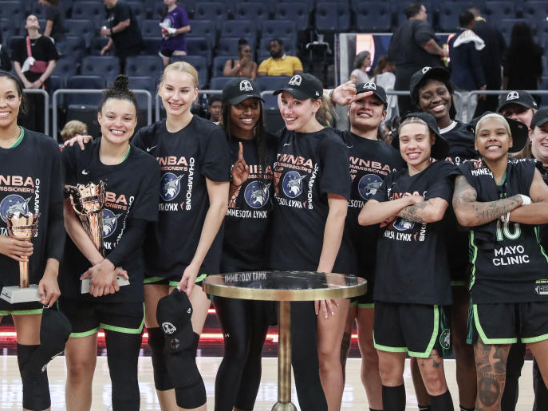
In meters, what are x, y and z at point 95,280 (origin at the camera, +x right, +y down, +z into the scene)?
(-0.77, 0.32, 4.01)

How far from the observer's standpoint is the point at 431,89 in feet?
15.4

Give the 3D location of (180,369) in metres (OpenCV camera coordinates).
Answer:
(-0.41, 0.71, 4.01)

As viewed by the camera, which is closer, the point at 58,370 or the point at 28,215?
the point at 28,215

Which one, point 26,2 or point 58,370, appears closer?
point 58,370

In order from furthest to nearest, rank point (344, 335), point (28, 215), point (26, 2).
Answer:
point (26, 2), point (344, 335), point (28, 215)

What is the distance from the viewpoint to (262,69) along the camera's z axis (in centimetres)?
1143

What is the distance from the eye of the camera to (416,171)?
432cm

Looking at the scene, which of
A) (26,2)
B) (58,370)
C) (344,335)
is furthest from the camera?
(26,2)

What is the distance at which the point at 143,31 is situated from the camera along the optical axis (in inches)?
509

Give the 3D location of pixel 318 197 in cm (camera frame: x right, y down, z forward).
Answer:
(21, -4, 433)

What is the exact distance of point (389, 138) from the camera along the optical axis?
7278 millimetres

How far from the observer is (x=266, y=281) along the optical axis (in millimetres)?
3628

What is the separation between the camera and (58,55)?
35.9 feet

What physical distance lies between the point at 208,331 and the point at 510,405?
10.9ft

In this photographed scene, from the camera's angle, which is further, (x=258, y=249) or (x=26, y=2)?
(x=26, y=2)

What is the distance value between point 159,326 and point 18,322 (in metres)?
0.60

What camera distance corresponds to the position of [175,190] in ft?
13.9

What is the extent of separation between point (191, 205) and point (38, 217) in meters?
0.68

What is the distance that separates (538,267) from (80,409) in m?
2.13

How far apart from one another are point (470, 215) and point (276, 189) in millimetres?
943

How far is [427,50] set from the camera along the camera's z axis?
861cm

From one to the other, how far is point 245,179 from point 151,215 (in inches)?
19.7
